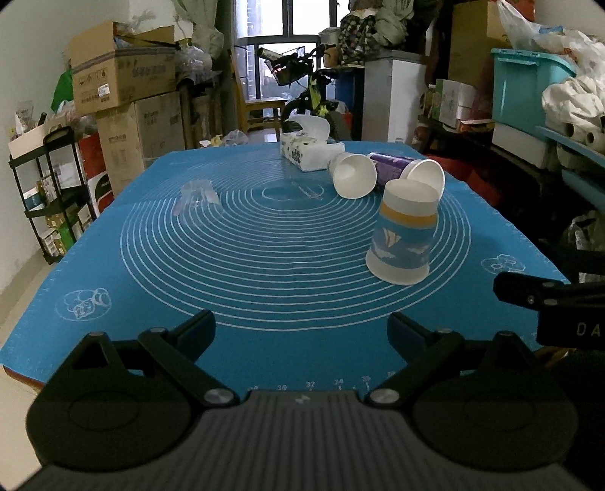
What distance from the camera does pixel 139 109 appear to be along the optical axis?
89.0 cm

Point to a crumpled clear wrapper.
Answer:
(197, 195)

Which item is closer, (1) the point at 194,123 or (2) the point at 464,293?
(2) the point at 464,293

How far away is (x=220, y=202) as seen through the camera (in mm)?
385

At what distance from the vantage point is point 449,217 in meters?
0.375

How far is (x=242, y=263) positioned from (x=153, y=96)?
1.139 metres

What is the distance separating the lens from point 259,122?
2.716 meters

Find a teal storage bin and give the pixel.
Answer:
[529,87]

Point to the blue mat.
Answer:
(242,242)

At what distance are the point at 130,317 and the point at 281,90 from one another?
3.329 meters

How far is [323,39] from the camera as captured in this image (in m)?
2.399

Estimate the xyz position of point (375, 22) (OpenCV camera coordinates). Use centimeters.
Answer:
(56.6, -174.9, 163.5)

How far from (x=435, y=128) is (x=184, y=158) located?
1.177m

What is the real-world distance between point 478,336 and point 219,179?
0.468m

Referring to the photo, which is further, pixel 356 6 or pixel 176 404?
pixel 356 6

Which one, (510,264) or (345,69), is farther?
(345,69)

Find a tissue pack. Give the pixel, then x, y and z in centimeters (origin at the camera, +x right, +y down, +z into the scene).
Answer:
(308, 145), at (1.1, -18.3, 49.1)

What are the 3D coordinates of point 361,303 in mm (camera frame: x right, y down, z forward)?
(52, 49, 242)

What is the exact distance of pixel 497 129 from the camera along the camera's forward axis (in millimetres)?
758

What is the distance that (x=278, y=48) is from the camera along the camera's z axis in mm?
2649

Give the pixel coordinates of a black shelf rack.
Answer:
(49, 196)

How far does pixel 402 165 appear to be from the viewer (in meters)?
0.356
